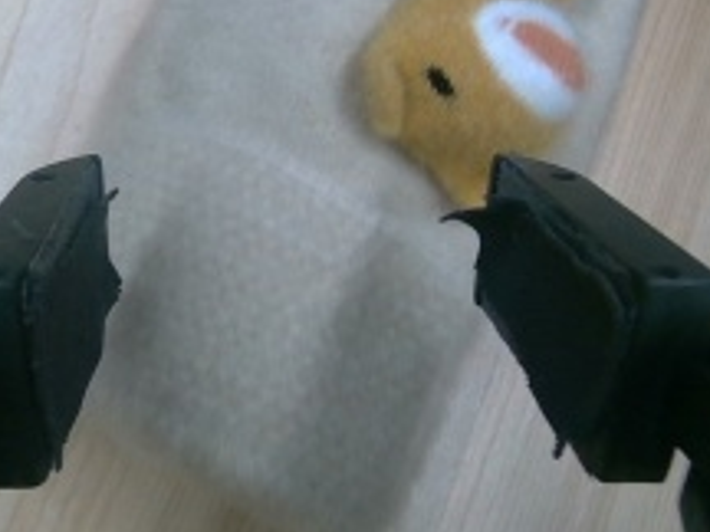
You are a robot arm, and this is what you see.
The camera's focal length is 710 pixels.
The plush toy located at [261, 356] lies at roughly 13.3 cm from the camera.
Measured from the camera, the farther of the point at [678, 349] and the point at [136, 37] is the point at [136, 37].
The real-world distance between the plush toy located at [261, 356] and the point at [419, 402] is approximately 3.4 cm.
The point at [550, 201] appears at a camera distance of 9.4 cm.
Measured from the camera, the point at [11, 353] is 7.1 cm away.
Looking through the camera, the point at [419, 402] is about 14.7 cm away.
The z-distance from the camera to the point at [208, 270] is 13.2 cm.
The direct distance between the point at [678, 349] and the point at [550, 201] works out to 2.3 cm.
